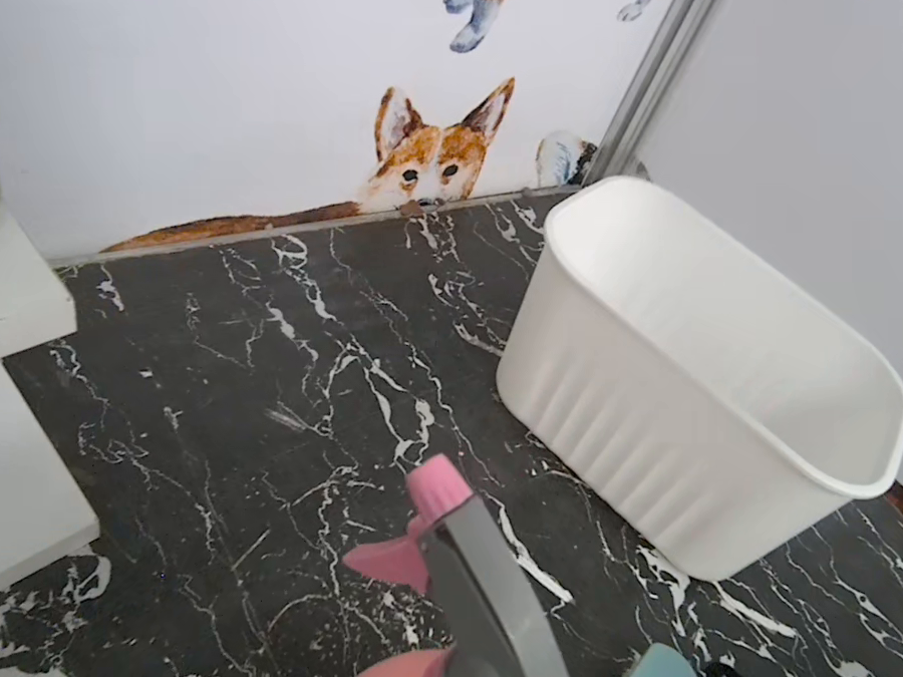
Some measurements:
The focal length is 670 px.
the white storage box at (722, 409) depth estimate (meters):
0.359
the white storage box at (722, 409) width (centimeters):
20.8
